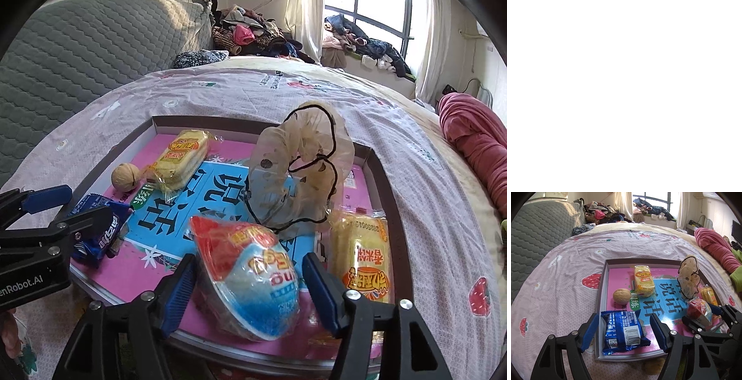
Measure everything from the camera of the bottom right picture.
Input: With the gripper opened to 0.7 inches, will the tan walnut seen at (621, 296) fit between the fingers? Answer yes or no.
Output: No.
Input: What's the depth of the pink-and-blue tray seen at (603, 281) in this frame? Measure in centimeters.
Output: 18.5 centimeters.
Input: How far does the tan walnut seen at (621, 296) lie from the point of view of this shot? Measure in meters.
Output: 0.159 meters.
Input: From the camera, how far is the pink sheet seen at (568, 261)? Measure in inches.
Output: 11.1 inches.
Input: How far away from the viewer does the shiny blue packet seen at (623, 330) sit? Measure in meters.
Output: 0.117 meters.
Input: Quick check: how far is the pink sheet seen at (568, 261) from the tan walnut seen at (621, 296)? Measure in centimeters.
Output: 27.4 centimeters.
